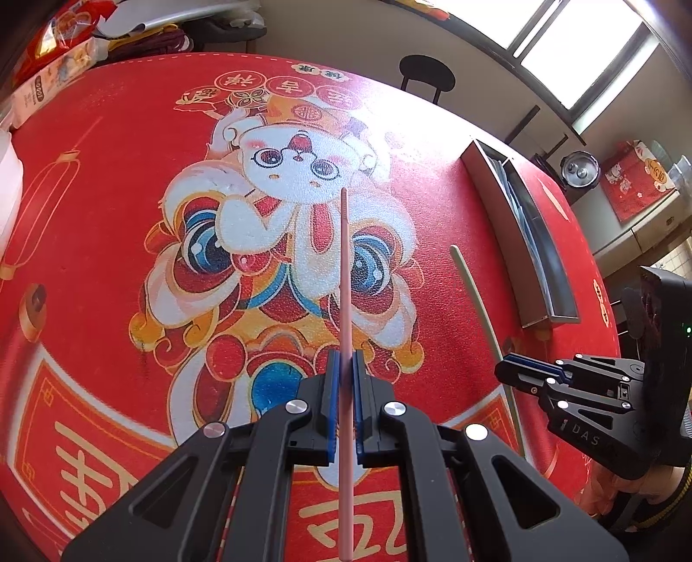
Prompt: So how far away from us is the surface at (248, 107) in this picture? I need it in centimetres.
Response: 24.2

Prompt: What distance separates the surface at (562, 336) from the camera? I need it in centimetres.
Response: 26.1

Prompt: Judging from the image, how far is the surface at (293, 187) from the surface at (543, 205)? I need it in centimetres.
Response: 50.7

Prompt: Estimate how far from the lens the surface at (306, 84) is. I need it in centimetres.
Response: 30.5

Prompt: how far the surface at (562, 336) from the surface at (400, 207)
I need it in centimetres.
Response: 27.8

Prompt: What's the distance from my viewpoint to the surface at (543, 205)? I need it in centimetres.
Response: 41.6

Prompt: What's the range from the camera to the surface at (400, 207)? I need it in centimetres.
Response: 24.1

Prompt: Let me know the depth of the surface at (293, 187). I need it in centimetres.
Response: 20.9

